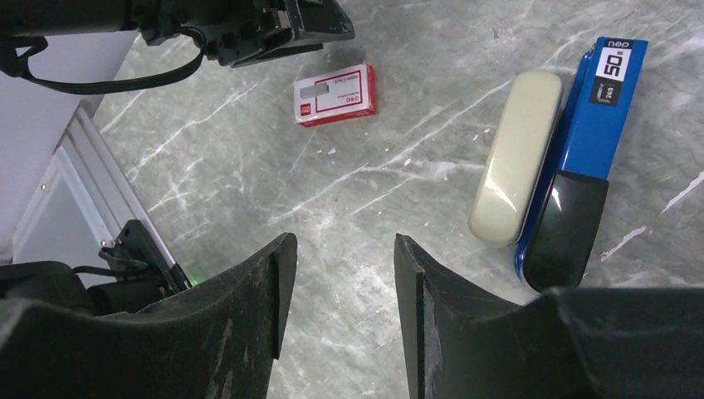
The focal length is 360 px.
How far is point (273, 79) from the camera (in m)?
0.338
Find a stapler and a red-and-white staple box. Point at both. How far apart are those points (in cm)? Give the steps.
Stapler: at (597, 125), depth ~ 18.5 cm
Red-and-white staple box: at (334, 93), depth ~ 28.9 cm
Offset across the image ~ 15.0 cm
Depth offset = 28.9 - 18.5 = 10.4 cm
Distance = sqrt(offset across the image**2 + depth offset**2) = sqrt(15.0**2 + 10.4**2) = 18.3 cm
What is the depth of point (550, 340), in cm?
3.7
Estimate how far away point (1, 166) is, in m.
0.464
